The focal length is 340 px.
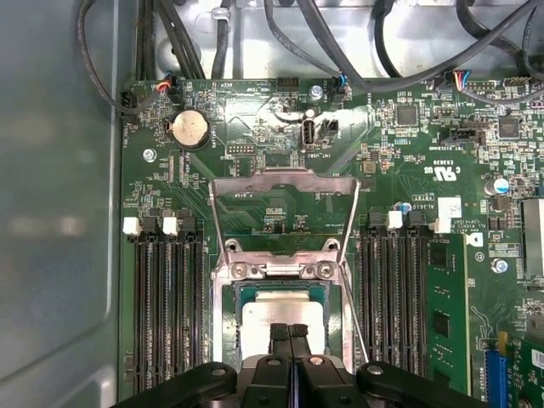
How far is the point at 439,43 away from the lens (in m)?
0.207

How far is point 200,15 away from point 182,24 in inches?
0.63

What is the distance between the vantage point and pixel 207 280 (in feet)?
0.606

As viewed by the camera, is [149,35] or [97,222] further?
[149,35]

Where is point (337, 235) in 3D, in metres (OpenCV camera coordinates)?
(0.037, 0.016, 0.187)

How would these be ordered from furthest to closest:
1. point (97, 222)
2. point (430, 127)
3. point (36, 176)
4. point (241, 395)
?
point (430, 127) → point (97, 222) → point (36, 176) → point (241, 395)

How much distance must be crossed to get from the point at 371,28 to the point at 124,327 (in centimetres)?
22.7

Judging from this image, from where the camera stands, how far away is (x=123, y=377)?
0.596ft

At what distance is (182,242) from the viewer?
0.600 feet

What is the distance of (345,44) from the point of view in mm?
207

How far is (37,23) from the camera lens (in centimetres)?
12.4

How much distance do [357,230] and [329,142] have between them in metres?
0.052

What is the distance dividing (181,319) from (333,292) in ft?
0.274

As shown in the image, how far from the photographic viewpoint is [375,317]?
0.182 metres

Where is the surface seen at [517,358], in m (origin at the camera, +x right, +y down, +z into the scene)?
(0.122, 0.074, 0.164)

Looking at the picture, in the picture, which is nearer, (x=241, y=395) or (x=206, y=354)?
(x=241, y=395)

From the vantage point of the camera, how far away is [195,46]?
21.2 centimetres
